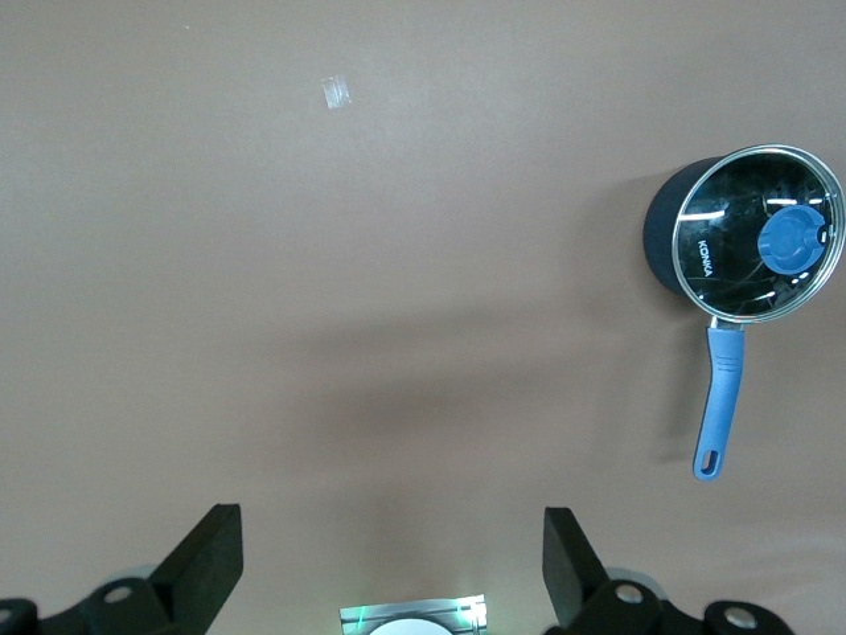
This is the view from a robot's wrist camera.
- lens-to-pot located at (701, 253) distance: 49.3 centimeters
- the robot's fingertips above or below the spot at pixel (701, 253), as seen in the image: below
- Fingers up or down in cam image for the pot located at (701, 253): up
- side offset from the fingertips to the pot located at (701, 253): right 27.5 centimeters
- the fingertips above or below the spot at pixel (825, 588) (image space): above
